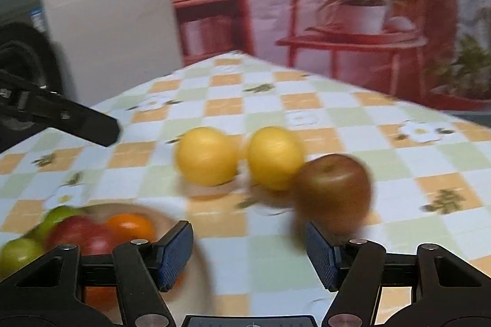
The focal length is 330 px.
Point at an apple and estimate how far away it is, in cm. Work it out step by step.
Pixel: (331, 190)
Endpoints: (296, 174), (369, 208)
Size in pixels = √((369 - 296)² + (208 - 174)²) = 81 px
True size ≈ 5.9 cm
Depth = focal length · true size / size in pixels = 330 · 5.9 / 81 = 24.0 cm
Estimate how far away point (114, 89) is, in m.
1.298
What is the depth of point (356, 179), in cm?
22.1
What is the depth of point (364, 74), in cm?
92.5
